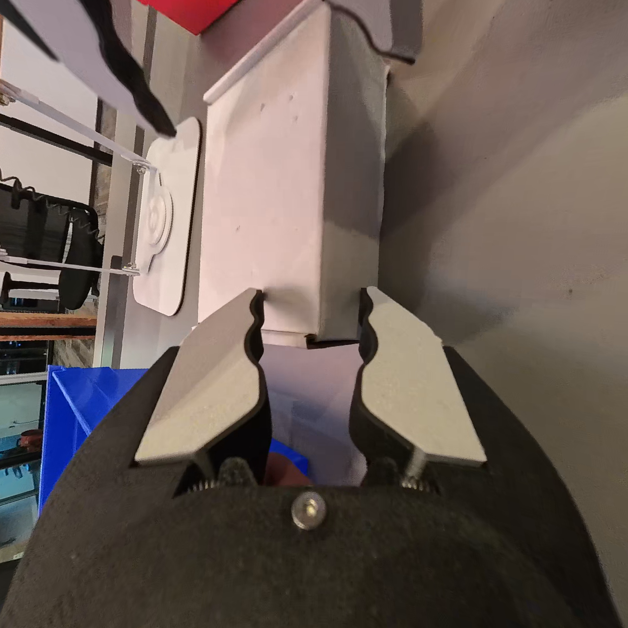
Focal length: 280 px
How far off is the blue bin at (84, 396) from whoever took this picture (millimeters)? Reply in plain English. It's about 223 millimeters away.
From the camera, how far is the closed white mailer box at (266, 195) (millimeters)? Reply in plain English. 143 millimeters.
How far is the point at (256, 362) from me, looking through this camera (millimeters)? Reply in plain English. It's about 105 millimeters away.
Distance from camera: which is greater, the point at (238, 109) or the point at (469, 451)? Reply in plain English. Looks like the point at (238, 109).
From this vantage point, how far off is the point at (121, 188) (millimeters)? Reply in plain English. The point at (121, 188) sits about 498 millimeters away.
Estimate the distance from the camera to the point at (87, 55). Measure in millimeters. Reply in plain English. Its depth is about 114 millimeters.
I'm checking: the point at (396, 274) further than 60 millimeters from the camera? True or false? true
